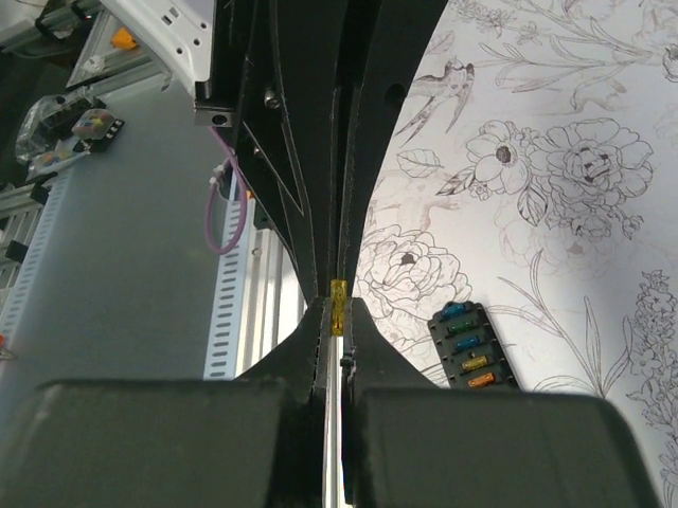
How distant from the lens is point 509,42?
51.0 cm

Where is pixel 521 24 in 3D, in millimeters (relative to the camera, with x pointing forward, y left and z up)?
(516, -224, 290)

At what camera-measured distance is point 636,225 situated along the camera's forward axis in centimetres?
36.3

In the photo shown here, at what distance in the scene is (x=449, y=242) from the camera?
0.420 m

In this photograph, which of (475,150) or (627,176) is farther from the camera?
(475,150)

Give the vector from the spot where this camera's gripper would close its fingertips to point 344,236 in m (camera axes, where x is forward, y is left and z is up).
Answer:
(0.002, -0.007, 0.025)

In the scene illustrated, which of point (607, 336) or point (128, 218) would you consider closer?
point (607, 336)

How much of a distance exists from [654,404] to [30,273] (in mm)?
819

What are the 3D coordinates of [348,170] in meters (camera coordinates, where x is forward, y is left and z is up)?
(0.145, -0.002, 0.030)

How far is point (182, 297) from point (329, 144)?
437 mm

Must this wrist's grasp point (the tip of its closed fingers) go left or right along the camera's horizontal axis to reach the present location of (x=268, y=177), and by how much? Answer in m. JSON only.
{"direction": "left", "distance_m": 0.026}

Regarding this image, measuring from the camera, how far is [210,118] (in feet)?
0.571

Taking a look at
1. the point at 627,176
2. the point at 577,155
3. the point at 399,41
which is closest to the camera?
the point at 399,41

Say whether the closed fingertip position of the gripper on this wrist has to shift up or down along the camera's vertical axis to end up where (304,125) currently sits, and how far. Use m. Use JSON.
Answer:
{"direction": "up", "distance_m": 0.060}

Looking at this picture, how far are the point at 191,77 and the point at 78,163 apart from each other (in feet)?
1.657

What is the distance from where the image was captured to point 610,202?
1.247ft

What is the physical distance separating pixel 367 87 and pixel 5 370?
2.289ft

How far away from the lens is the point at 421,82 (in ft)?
1.749

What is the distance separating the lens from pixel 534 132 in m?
0.441

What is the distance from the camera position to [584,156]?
41.0cm

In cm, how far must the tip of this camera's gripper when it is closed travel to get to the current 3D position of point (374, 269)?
29.1

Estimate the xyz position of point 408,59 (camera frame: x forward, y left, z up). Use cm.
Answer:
(13.3, -2.1, 6.3)

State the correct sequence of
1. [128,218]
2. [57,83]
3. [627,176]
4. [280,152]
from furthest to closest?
[57,83]
[128,218]
[627,176]
[280,152]

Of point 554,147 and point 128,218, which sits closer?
point 554,147

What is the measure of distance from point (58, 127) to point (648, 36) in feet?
3.047

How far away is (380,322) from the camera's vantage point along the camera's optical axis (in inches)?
16.09

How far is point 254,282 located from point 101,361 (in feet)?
0.763
